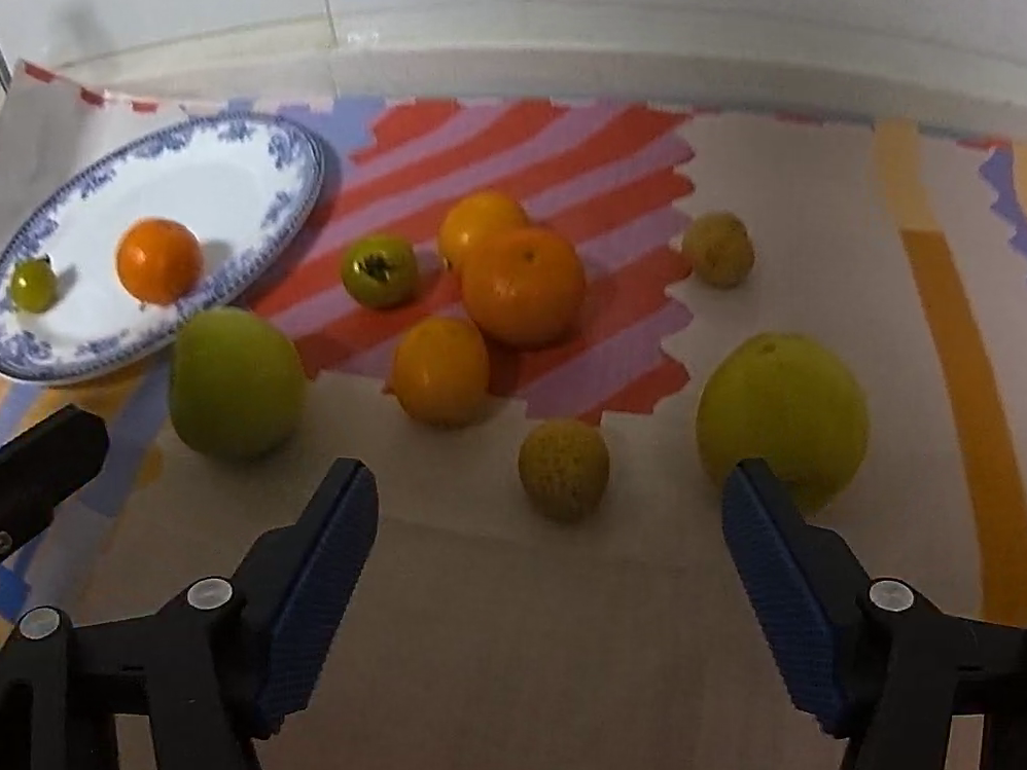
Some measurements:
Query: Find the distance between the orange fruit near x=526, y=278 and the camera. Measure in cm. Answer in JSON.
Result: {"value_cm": 21}
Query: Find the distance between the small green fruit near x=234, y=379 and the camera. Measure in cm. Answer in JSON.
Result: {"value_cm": 17}
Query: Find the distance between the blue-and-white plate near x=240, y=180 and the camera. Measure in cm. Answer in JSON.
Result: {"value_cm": 32}
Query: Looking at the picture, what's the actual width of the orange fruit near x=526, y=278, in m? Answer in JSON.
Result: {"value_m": 0.04}
